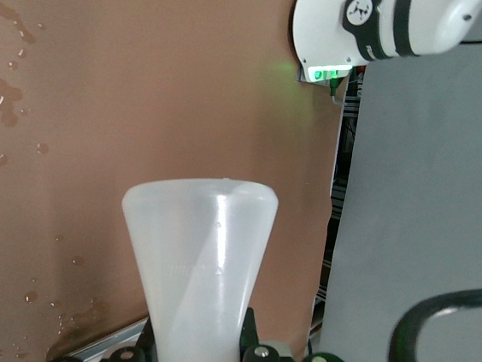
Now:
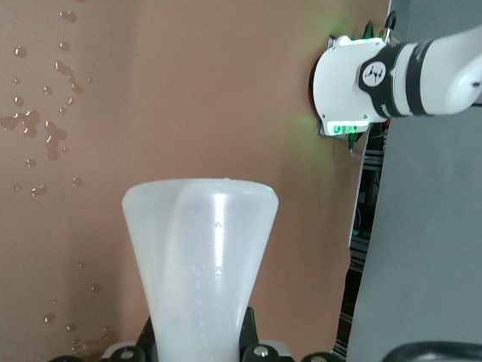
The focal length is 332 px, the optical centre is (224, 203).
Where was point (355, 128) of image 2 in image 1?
[337, 73]
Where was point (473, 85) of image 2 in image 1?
[464, 18]
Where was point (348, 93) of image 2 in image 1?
[331, 34]
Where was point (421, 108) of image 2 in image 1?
[408, 47]
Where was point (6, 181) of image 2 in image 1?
out of view
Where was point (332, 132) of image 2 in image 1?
[313, 78]
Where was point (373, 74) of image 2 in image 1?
[358, 10]
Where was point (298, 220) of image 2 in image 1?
[281, 173]
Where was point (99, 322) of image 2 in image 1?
[85, 294]
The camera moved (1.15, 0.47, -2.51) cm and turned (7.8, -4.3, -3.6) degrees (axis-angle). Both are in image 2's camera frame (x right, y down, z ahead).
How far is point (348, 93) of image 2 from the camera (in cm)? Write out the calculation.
In image 1: (331, 34)
Lens distortion: small
With the camera's turn undone = (331, 34) rotated by (-7.8, 4.3, 3.6) degrees = (361, 91)
Shift in x = 361 - 348 = 13 px
Pixels from centre = 361 - 224 = 137 px
Depth = (focal length × move right - pixels from centre × move ahead) / shift = (332 × 1.15 - 137 × (-2.51)) / 13 = (381.8 - (-343.87)) / 13 = 725.67 / 13 = 55.8 cm
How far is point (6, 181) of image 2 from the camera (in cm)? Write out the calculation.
In image 1: out of view, so can't triangulate
Depth ≈ 33.8 cm
